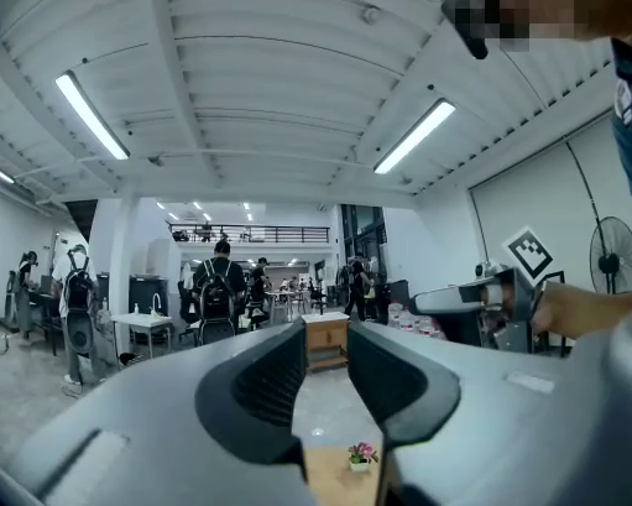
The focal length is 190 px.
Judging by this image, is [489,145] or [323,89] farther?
[489,145]

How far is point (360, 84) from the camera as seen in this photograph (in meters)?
1.263

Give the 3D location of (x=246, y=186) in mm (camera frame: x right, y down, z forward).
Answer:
(-1119, -1053, 2790)

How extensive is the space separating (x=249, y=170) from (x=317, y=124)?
4.251 ft

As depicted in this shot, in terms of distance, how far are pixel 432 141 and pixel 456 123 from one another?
42.4 centimetres

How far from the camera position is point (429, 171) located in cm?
270.8

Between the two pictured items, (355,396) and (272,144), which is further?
(272,144)

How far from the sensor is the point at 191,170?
2.356 metres

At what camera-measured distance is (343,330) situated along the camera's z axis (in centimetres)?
251.6

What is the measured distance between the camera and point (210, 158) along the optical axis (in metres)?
2.183

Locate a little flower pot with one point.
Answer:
(361, 455)

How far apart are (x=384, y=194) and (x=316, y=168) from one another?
158.1 cm

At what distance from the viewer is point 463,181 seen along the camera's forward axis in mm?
2579

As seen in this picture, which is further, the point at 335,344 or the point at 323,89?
the point at 335,344

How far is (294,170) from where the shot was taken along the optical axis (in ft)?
8.708

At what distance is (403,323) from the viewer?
2.909 meters

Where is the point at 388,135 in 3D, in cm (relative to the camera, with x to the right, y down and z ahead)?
(88.3, -143.6, 192.0)

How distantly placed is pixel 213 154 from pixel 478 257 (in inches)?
169.16
